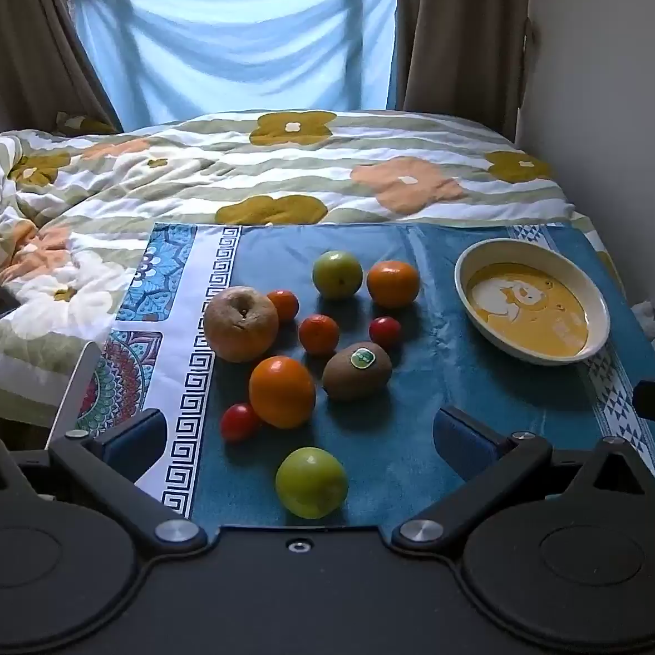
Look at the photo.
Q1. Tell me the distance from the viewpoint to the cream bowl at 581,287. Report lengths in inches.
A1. 17.1

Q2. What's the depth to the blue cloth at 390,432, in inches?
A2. 13.7

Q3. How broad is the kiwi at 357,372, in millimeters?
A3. 64

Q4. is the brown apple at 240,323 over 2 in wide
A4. yes

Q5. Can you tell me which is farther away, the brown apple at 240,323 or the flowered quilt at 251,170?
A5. flowered quilt

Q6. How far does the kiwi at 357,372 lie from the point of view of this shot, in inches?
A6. 13.9

